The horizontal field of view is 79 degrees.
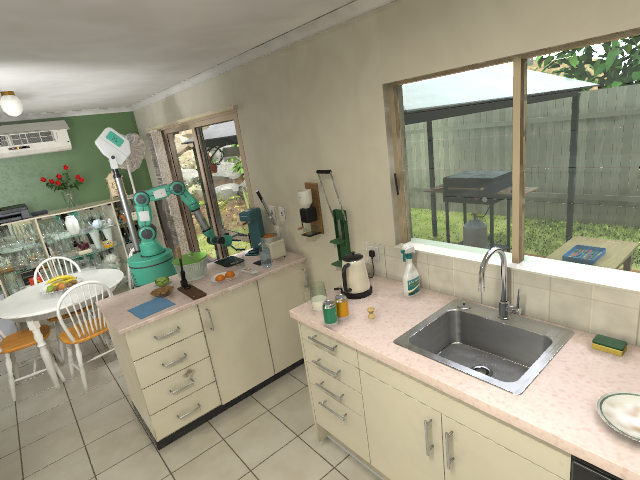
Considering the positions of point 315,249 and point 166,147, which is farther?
point 166,147

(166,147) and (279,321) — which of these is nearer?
(279,321)

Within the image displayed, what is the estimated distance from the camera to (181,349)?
2417 mm

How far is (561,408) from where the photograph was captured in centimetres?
120.3

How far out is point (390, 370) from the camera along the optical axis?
1.658 metres

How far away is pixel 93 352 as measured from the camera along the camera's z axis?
3846mm

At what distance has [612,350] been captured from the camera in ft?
4.610

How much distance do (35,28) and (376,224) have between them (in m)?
1.862

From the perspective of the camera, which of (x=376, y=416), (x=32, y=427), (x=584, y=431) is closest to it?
(x=584, y=431)

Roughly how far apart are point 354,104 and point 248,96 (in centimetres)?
112.0

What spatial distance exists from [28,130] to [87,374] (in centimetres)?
269.0

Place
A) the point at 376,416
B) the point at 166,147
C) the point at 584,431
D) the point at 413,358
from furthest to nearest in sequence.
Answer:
the point at 166,147 → the point at 376,416 → the point at 413,358 → the point at 584,431

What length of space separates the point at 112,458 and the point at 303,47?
2835 millimetres

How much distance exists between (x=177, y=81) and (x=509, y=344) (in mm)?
3435

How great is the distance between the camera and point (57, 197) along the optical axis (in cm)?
468.9

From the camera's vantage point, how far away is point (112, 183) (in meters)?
4.795

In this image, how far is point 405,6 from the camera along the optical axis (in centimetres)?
175.9

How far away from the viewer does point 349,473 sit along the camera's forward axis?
2136 millimetres

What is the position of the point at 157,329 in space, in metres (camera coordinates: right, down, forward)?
(-0.965, 0.532, 2.304)

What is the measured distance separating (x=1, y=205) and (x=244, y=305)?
3.602m

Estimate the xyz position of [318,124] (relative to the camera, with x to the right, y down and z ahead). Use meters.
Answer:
(-0.009, -0.723, 2.428)

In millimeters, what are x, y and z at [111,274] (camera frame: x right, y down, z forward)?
(-1997, 330, 3714)

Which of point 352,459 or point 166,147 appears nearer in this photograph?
point 352,459
